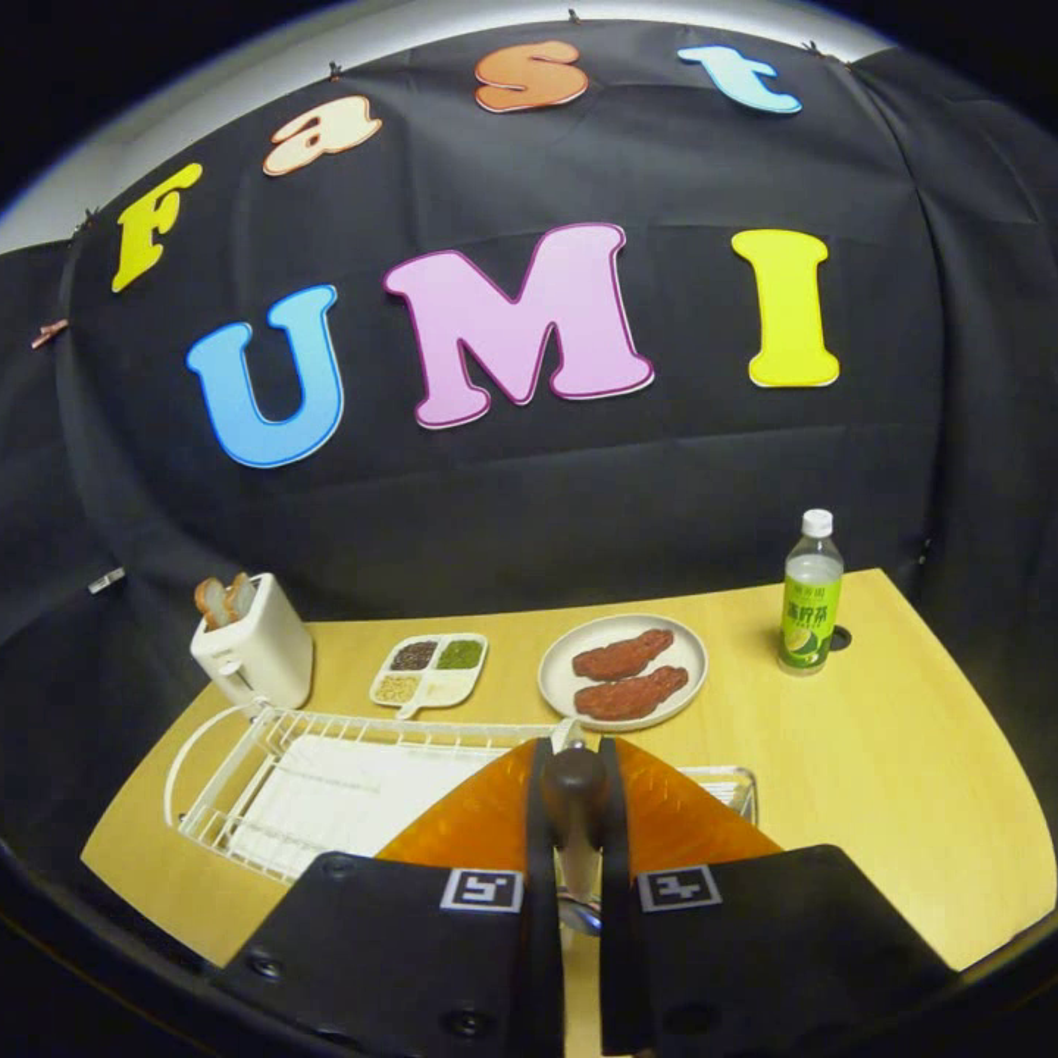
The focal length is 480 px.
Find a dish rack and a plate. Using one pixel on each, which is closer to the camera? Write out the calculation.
Dish rack: at (324, 781), depth ≈ 43.2 cm
Plate: at (623, 626), depth ≈ 60.8 cm
Comparison: 43.2 < 60.8
Closer to the camera: dish rack
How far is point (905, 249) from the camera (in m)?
0.500
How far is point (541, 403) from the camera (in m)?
0.643
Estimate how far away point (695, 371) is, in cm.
62.3
